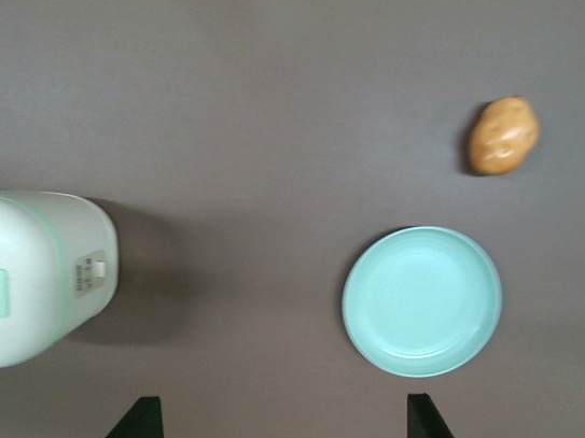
Query: If you read the photo like a line of Hebrew text, does the plate @ <421, 306> come before or after the middle?
[A] before [B] after
Result: A
Query: If this photo were flipped left to right, which half would the plate @ <421, 306> appear in, right or left?
[A] left [B] right
Result: A
